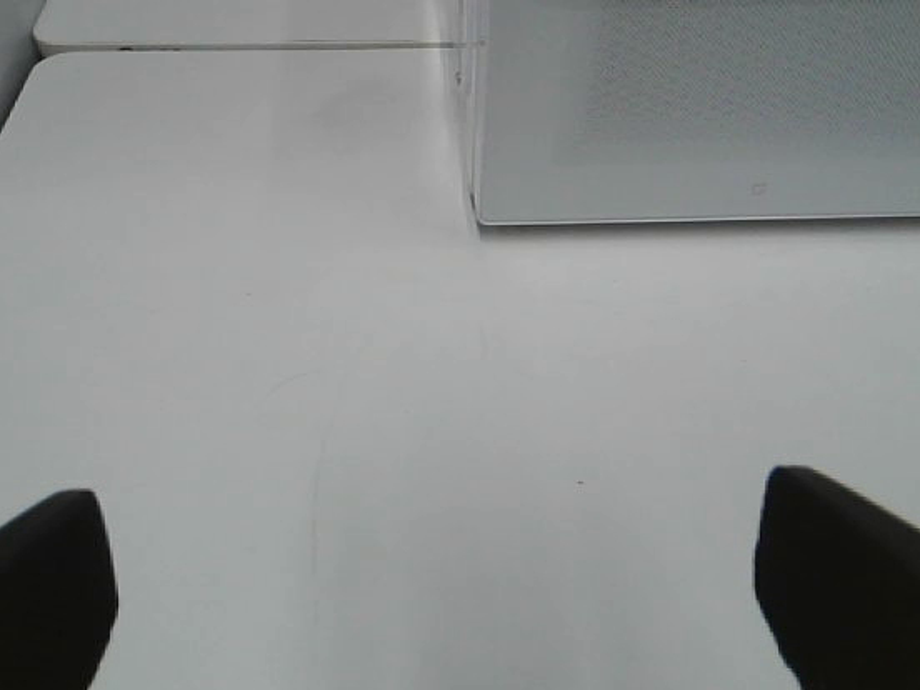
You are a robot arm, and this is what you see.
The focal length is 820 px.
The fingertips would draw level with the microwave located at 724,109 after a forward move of 16.0 in.
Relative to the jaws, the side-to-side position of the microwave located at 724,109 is 6.9 in right.
